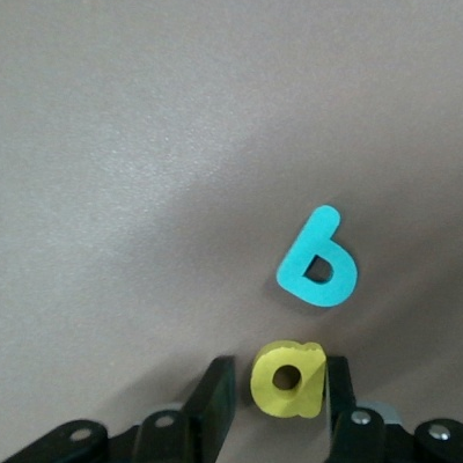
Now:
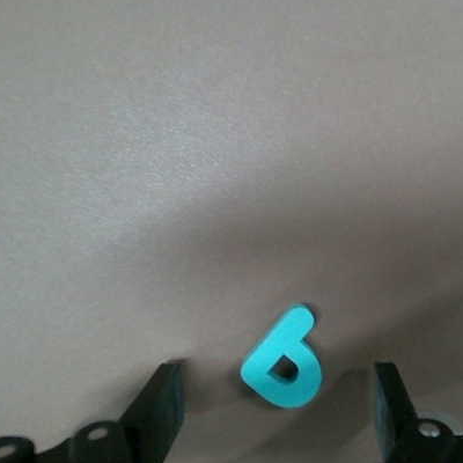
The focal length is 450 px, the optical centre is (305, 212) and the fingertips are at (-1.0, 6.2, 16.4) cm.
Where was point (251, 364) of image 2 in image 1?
[285, 266]
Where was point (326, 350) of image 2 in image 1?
[357, 246]
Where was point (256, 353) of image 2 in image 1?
[289, 256]
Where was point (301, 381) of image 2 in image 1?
[337, 278]
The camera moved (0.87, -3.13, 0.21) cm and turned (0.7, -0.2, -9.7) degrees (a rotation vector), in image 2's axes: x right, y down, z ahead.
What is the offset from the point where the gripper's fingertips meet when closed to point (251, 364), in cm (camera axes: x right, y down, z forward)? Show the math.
Same point in image 1: (285, 266)
Lens distortion: small
Without the rotation = (285, 266) rotated by (-0.7, 0.2, 9.7) degrees = (277, 268)
Disparity in y = 268 − 364 = -96 px
Pixels from centre = 268 − 212 = 56 px
Depth = (focal length × move down − pixels from centre × move ahead) / disparity = (450 × (-3.13) − 56 × 0.21) / (-96) = (-1408.5 − 11.76) / (-96) = -1420.26 / (-96) = 14.8 cm
Right of the camera = (x − centre x) × depth / focal length = (251 − 305) × 14.8 / 450 = -1.8 cm
Down from the camera = (y − centre y) × depth / focal length = (364 − 212) × 14.8 / 450 = 5.0 cm
From the fingertips = (right, down, depth) − fingertips = (-1.8, 5.0, 14.8) − (-1.0, 6.2, 16.4) = (-0.8, -1.2, -1.6) cm
Between the fingers? maybe
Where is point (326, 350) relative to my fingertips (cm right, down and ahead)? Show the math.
Same point in image 1: (357, 246)
Lens distortion: small
Without the rotation = (357, 246) rotated by (-0.7, 0.2, 9.7) degrees = (352, 260)
Disparity in y = 260 − 350 = -90 px
Pixels from centre = 260 − 212 = 48 px
Depth = (focal length × move down − pixels from centre × move ahead) / disparity = (450 × (-3.13) − 48 × 0.21) / (-90) = (-1408.5 − 10.08) / (-90) = -1418.58 / (-90) = 15.8 cm
Right of the camera = (x − centre x) × depth / focal length = (326 − 305) × 15.8 / 450 = 0.7 cm
Down from the camera = (y − centre y) × depth / focal length = (350 − 212) × 15.8 / 450 = 4.8 cm
From the fingertips = (right, down, depth) − fingertips = (0.7, 4.8, 15.8) − (-1.0, 6.2, 16.4) = (1.7, -1.4, -0.6) cm
Between the fingers? maybe
